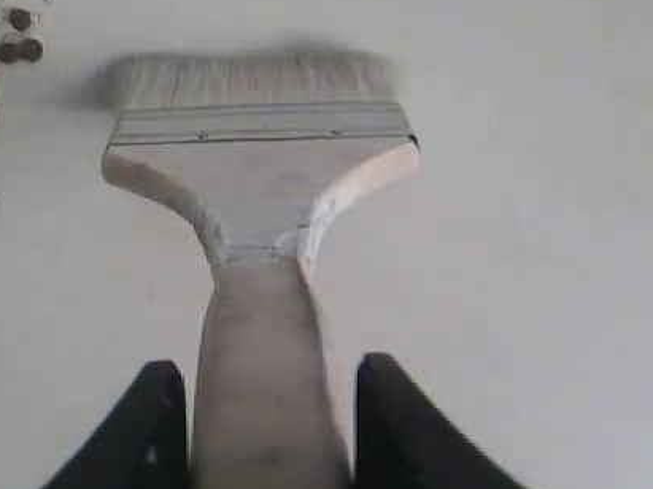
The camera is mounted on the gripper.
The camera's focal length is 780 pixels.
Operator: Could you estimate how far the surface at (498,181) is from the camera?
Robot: 31.0 centimetres
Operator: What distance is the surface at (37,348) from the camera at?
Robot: 27.1 centimetres
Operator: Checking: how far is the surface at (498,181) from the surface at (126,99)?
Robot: 14.5 centimetres
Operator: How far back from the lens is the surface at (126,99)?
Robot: 27.7 centimetres
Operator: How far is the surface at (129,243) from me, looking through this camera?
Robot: 28.0 centimetres
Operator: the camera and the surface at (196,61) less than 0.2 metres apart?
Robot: no
